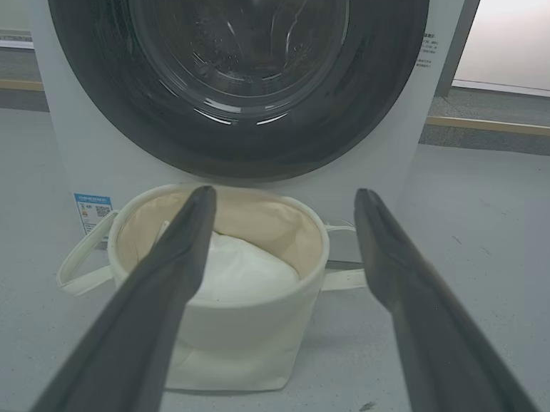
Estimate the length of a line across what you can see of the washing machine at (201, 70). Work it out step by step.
Physical size ≈ 59.8 cm
Edge pixels: (40, 70), (441, 70)
Size in the image = 441 − 40 = 401 px
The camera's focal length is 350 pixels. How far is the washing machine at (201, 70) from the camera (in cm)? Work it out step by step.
Distance = focal length × physical size / size in the image = 350 × 59.8 / 401 = 52.2 cm
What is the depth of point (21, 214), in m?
0.816
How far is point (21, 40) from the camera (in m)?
1.386
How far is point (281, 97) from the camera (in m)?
0.569
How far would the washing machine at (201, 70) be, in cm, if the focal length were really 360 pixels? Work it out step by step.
Distance = focal length × physical size / size in the image = 360 × 59.8 / 401 = 53.7 cm
